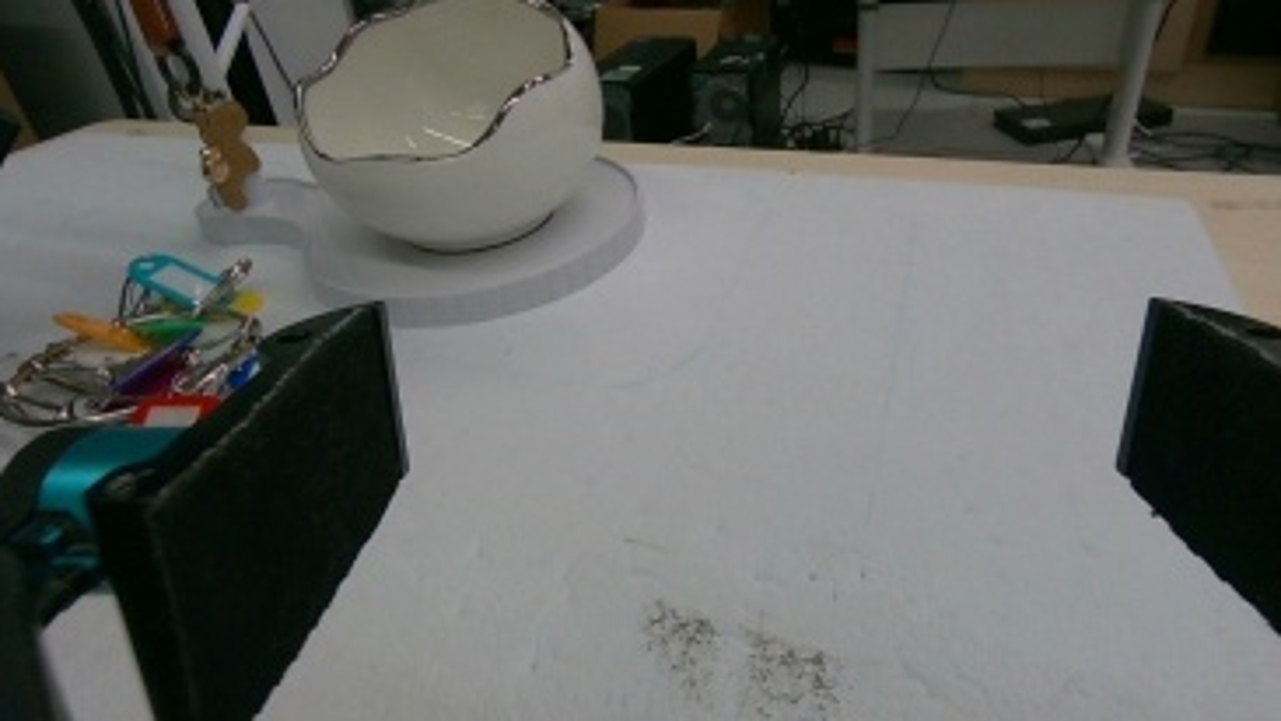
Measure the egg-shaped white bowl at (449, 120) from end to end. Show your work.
Real span: about 12.5 cm
Endpoints: (318, 181), (592, 64)
Span in the image = sqrt((592 - 318)^2 + (181 - 64)^2) = 298 px
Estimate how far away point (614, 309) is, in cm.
32.2
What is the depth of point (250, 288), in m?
0.365
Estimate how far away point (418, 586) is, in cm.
21.0
